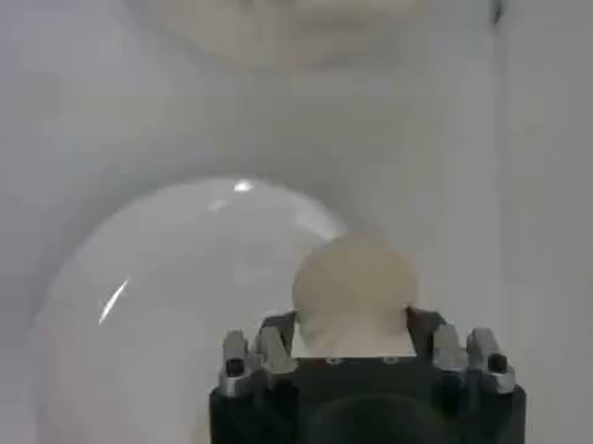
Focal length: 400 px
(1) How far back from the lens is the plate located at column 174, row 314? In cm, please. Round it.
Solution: About 37 centimetres.
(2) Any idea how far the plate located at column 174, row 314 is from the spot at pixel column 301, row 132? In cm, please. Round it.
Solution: About 22 centimetres.
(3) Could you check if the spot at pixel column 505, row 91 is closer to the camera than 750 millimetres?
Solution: Yes.
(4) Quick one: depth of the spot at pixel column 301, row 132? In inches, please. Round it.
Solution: About 17 inches.
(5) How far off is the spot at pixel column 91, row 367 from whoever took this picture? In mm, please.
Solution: About 348 millimetres.
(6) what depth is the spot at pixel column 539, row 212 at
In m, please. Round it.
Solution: About 0.42 metres.
